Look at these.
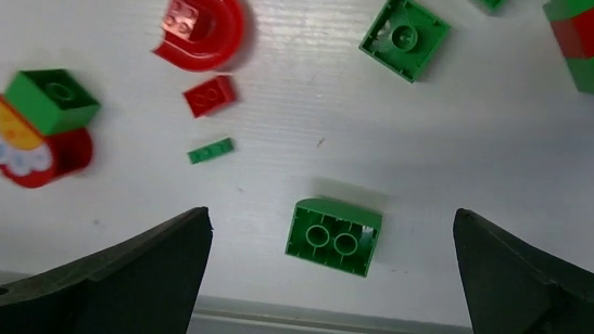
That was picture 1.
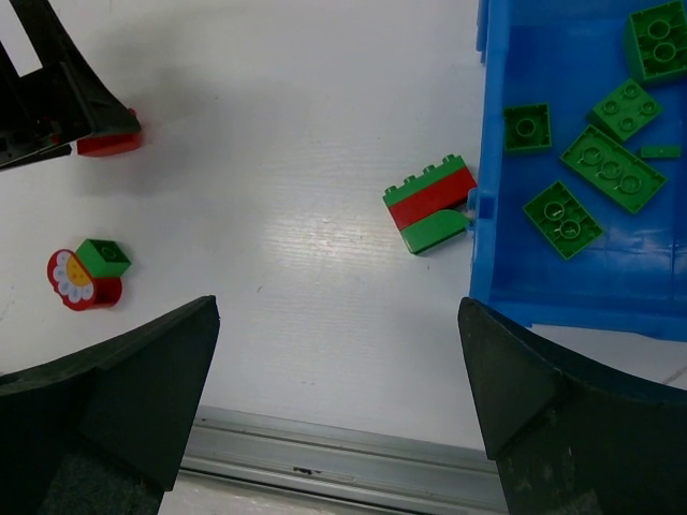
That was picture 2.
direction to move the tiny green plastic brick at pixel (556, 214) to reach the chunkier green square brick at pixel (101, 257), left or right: left
